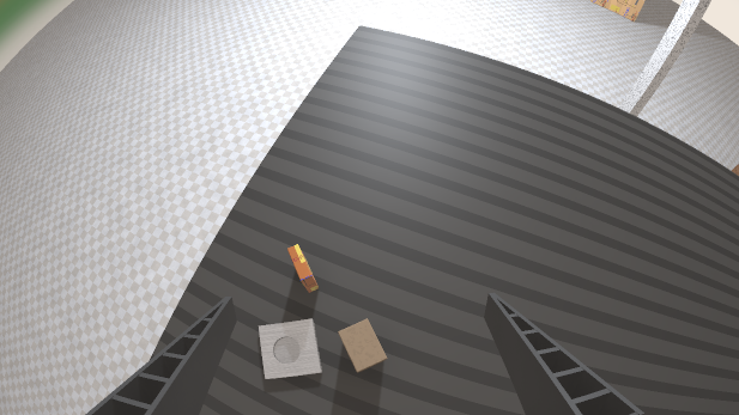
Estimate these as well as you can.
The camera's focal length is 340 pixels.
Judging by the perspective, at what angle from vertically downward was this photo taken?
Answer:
27 deg
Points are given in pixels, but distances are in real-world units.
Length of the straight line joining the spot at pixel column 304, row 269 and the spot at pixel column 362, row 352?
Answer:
0.122 m
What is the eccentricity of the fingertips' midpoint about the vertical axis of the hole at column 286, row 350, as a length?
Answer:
0.101 m
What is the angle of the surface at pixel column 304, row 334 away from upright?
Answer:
90 deg
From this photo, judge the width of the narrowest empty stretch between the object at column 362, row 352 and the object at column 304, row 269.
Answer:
0.077 m
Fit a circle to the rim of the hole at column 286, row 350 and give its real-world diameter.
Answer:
0.036 m
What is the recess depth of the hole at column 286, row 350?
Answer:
0.007 m
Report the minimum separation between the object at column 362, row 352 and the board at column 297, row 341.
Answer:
0.034 m
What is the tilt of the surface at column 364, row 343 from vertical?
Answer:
90 deg
